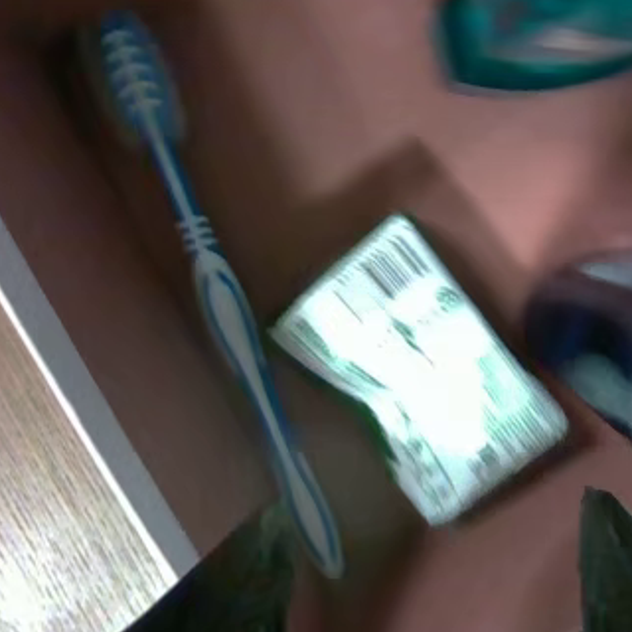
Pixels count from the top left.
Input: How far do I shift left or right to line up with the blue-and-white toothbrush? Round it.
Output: 8 cm to the left
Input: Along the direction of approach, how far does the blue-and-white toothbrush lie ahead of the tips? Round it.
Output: Around 12 cm
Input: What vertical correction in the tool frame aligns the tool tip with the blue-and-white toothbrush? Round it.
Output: 5 cm up
